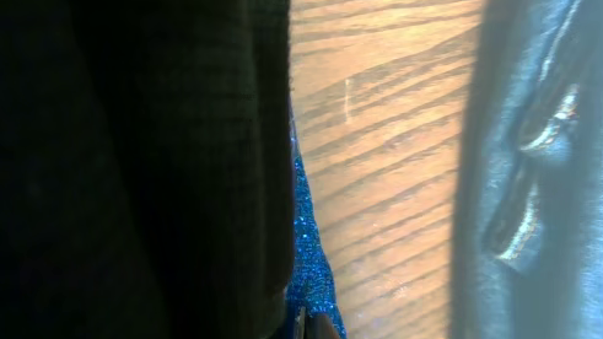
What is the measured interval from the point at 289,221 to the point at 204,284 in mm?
31

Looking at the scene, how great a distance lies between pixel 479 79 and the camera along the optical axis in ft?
0.486

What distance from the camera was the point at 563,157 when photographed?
142mm

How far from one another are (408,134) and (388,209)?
1.08 inches

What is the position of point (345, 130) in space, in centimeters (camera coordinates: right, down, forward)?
(1.5, -1.3, 13.3)

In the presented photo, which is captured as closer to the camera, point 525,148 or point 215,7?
point 215,7

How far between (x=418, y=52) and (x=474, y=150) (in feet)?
0.142

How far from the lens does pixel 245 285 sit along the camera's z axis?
112mm

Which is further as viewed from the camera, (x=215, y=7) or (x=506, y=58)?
(x=506, y=58)

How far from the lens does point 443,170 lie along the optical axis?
5.84 inches

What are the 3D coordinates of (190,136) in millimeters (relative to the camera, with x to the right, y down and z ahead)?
(-28, -8, 103)

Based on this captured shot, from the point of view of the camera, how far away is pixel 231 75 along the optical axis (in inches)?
4.24

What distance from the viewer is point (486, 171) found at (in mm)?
150

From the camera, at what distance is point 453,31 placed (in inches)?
5.65

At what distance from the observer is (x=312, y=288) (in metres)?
0.130

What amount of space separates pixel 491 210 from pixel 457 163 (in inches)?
0.89

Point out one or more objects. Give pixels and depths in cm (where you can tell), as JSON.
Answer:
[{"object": "black garment", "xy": [96, 175]}, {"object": "container wall", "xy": [576, 186], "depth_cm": 14.1}]

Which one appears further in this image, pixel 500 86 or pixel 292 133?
pixel 500 86
